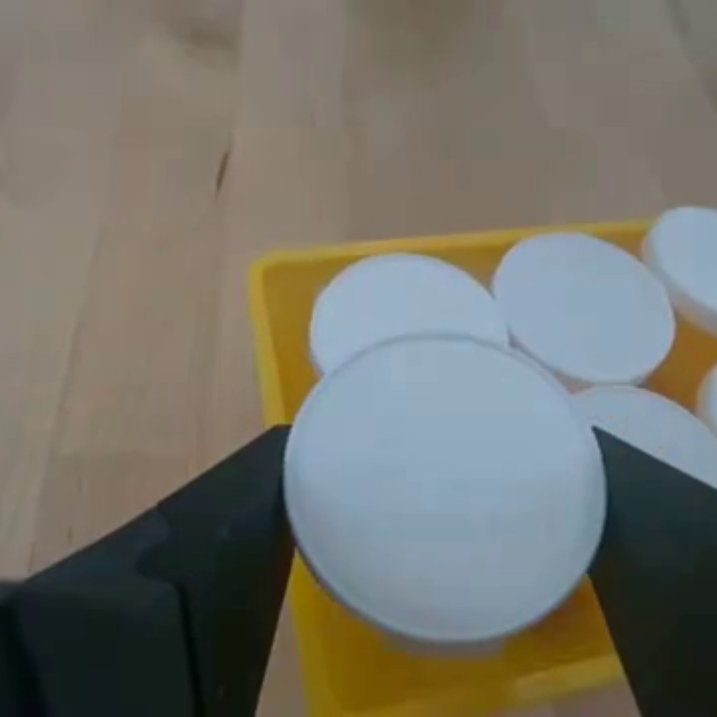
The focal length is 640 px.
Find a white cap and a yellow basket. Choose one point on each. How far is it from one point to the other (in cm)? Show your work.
White cap: pixel (447, 471), depth: about 8.4 cm
Yellow basket: pixel (367, 680), depth: about 11.5 cm
Gap in the image plane: about 4.5 cm
Depth gap = 11.5 - 8.4 = 3.1 cm
Total distance = sqrt(gap in the image plane^2 + depth gap^2) = sqrt(4.5^2 + 3.1^2) = 5.5 cm
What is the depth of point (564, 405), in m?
0.089
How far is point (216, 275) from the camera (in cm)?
22.4
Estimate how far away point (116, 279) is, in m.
0.218
